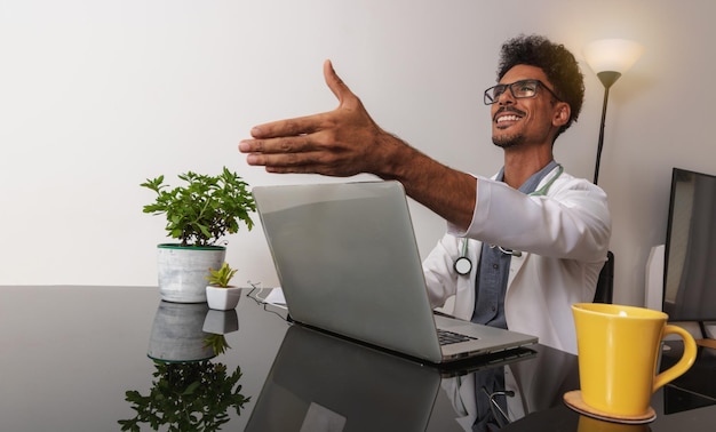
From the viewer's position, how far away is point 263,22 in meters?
1.76

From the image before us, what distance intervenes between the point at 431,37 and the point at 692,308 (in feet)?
5.47

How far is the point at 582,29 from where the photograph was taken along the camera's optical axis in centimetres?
245

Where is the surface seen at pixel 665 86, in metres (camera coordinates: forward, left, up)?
(2.62, -1.41, 0.60)

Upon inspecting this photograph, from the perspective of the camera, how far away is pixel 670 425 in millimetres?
486

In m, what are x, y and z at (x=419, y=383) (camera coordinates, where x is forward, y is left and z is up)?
(0.59, -0.06, -0.17)

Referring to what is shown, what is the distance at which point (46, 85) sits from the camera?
4.94ft

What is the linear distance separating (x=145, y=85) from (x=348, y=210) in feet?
3.78

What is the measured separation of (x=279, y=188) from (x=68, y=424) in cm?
43

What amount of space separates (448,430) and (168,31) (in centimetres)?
150

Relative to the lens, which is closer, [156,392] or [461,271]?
[156,392]

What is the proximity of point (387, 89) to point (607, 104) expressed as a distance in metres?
1.15

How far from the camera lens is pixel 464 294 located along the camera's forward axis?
5.01 ft

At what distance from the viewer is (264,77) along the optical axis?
1.77 m

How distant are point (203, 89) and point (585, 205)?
110cm

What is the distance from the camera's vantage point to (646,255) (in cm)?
260

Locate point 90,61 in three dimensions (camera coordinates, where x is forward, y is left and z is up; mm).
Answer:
(1545, 721, 419)

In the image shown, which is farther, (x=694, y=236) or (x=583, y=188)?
(x=694, y=236)

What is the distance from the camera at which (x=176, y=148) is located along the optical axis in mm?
1643

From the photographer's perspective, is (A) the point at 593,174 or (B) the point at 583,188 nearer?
(B) the point at 583,188

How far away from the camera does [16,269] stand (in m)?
1.50

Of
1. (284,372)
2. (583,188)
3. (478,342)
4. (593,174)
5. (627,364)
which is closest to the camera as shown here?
(627,364)

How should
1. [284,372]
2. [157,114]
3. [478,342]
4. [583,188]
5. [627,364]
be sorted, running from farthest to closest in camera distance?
[157,114]
[583,188]
[478,342]
[284,372]
[627,364]
